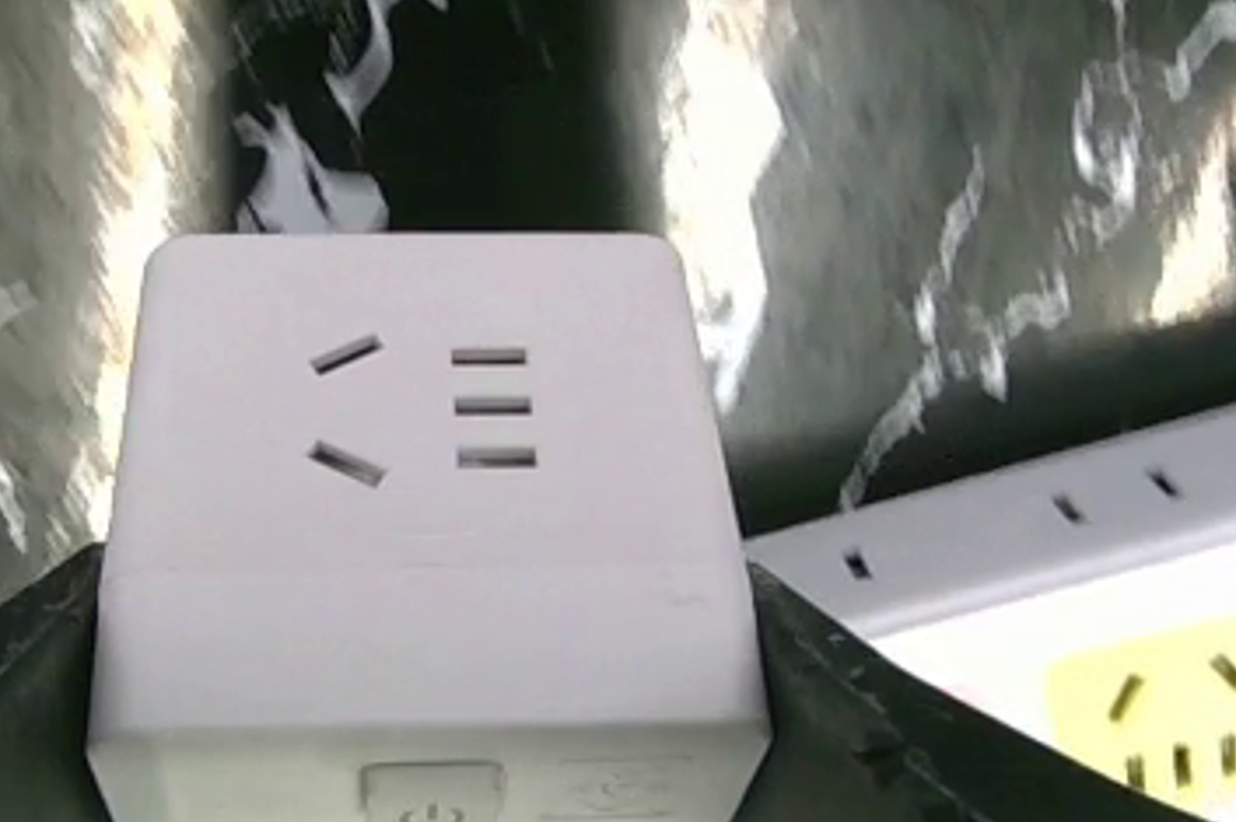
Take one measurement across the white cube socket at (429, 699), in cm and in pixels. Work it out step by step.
True size ≈ 5.7 cm
Edge pixels: (92, 699), (765, 699)
Apparent size = 765 − 92 = 673 px
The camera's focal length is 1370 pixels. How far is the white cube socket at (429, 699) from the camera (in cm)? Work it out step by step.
Distance = focal length × true size ÷ apparent size = 1370 × 5.7 ÷ 673 = 11.6 cm
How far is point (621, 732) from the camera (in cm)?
11.3
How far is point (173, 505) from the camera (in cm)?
12.4
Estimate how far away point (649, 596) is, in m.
0.12
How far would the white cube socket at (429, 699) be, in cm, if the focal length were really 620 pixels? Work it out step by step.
Distance = focal length × true size ÷ apparent size = 620 × 5.7 ÷ 673 = 5.3 cm
